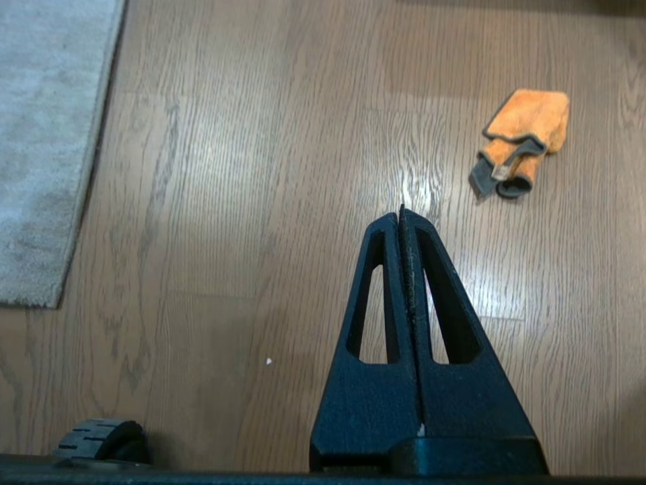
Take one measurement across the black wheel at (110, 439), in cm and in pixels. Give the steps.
Physical size ≈ 10.0 cm
Opposite edges: (64, 436), (145, 442)
Size in pixels = sqrt((145 - 64)^2 + (442 - 436)^2) = 81 px
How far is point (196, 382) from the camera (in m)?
0.585
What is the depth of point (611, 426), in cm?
56.0
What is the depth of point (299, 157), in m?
0.632
